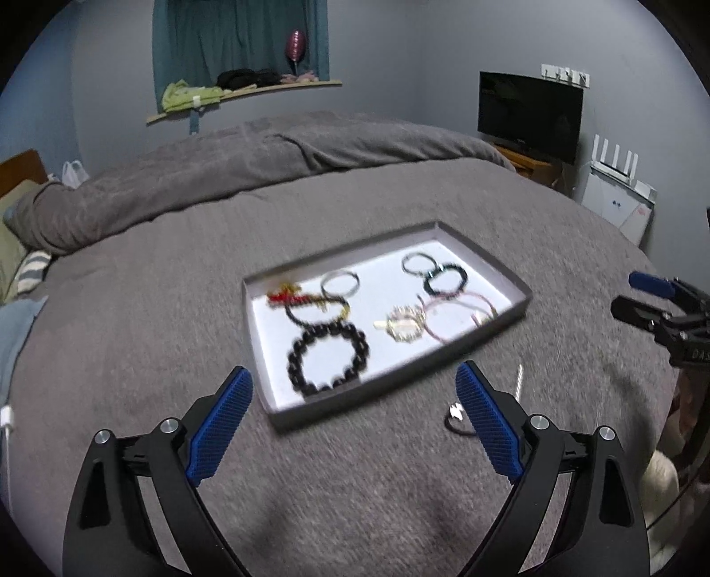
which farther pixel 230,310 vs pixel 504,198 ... pixel 504,198
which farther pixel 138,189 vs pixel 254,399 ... pixel 138,189
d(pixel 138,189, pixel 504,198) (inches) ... 38.9
